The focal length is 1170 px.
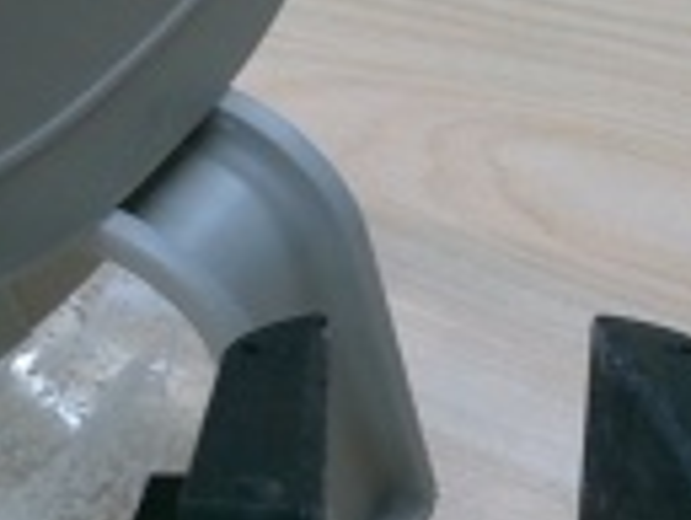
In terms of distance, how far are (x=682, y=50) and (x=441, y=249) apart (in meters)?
0.08

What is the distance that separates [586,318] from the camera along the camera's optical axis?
0.703 ft

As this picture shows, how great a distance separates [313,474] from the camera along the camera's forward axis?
7.7 centimetres

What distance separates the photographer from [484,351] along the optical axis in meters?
0.21

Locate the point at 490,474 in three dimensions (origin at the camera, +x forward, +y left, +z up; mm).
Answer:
(195, -25, -36)

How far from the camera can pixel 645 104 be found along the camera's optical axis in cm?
25.0

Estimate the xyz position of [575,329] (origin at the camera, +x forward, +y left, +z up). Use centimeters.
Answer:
(21.3, -4.2, -1.3)

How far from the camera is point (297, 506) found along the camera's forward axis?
0.07 meters

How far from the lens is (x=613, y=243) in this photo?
225 mm

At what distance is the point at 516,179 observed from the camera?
9.46 inches

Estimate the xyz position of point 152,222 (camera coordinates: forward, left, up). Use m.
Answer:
(0.121, 0.020, 0.004)

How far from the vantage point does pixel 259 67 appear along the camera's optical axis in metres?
0.28

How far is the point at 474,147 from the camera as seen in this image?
248mm

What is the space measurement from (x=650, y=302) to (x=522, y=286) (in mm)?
24
